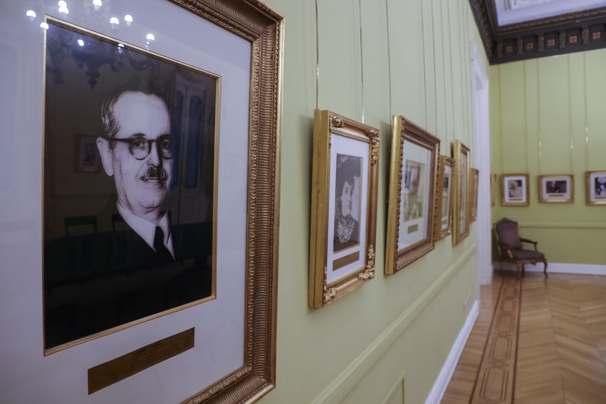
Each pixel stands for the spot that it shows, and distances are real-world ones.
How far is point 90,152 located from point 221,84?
0.34 metres

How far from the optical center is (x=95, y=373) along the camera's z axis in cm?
61

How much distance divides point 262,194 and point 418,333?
2026 mm

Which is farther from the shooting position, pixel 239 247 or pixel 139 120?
pixel 239 247

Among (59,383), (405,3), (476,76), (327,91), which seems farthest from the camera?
(476,76)

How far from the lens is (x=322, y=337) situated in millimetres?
1343

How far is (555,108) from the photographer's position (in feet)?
25.2

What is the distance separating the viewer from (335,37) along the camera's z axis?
1401 millimetres

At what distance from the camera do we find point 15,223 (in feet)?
1.66

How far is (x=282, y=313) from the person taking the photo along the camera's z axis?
1120 mm

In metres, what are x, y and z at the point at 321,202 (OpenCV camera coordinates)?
(0.06, 0.00, 1.21)

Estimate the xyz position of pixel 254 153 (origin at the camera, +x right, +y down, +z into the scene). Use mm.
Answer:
(-119, -118, 912)

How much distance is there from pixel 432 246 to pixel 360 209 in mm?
1336

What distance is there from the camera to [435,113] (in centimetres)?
288

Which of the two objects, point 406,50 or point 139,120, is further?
point 406,50

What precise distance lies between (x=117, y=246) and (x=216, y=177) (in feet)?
0.85

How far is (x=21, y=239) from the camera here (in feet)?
1.68

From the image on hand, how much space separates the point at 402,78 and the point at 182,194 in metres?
1.76

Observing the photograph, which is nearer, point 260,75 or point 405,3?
point 260,75

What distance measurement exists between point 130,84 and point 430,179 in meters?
2.21

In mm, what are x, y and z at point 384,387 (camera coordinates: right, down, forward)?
(416, 946, 1918)

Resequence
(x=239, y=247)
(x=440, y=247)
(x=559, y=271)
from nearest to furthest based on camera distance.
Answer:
(x=239, y=247) → (x=440, y=247) → (x=559, y=271)

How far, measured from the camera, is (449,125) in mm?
3398
